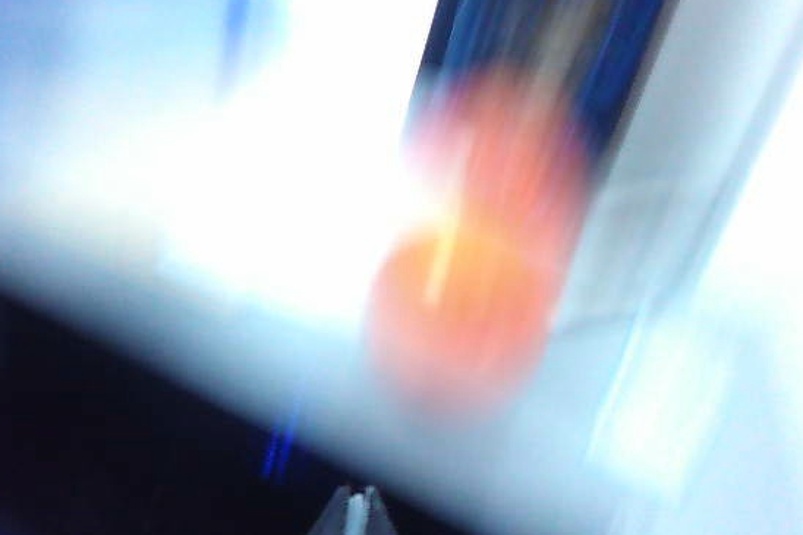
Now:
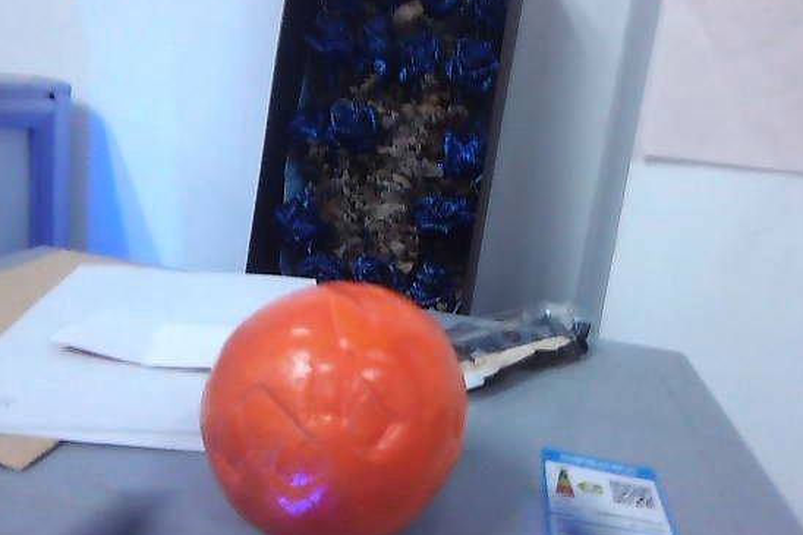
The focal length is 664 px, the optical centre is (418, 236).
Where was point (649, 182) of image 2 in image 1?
[781, 146]
